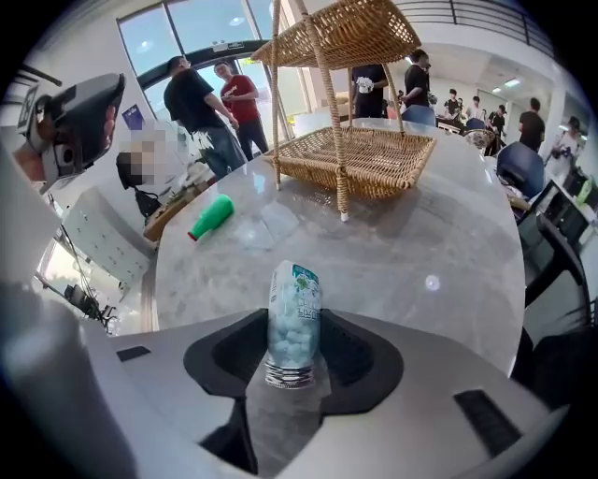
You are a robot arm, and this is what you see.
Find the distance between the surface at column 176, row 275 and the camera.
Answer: About 178 millimeters.
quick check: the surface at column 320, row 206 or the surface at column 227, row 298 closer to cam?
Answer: The surface at column 227, row 298.
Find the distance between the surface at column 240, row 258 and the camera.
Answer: About 167 millimeters.
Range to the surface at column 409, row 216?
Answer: About 142 millimeters.
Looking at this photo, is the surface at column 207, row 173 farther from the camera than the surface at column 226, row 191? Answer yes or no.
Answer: Yes.
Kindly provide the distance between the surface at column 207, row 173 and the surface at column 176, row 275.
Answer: About 1729 millimeters.
